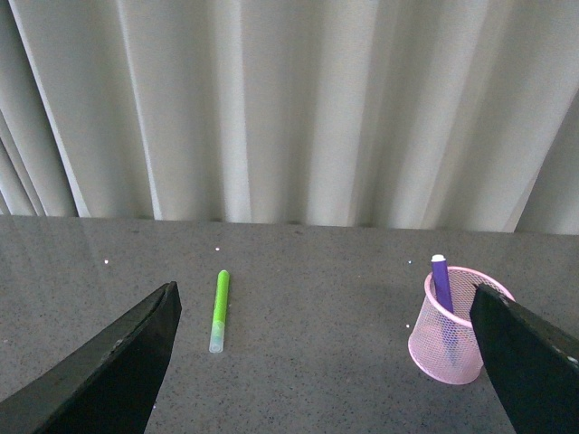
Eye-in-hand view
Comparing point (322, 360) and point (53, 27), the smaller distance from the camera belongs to point (322, 360).
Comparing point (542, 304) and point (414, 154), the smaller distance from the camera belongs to point (542, 304).
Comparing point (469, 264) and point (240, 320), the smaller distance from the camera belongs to point (240, 320).
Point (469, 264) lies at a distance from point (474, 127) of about 23.0 centimeters.
